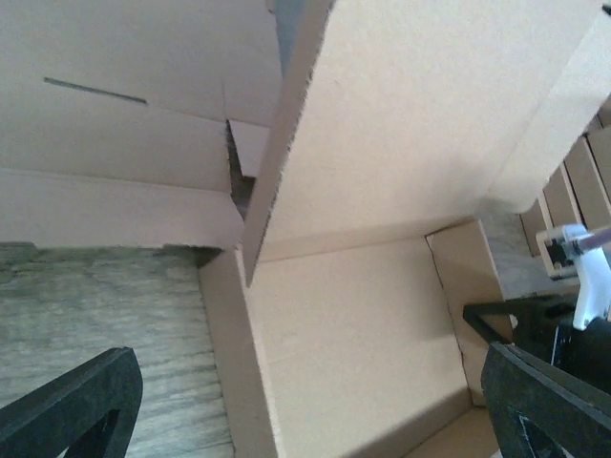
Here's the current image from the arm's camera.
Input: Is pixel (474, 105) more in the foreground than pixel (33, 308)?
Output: No
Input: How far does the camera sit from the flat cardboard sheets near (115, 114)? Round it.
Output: 0.25 meters
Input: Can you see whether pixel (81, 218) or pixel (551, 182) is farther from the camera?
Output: Pixel (551, 182)
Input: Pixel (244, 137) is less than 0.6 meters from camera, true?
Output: Yes
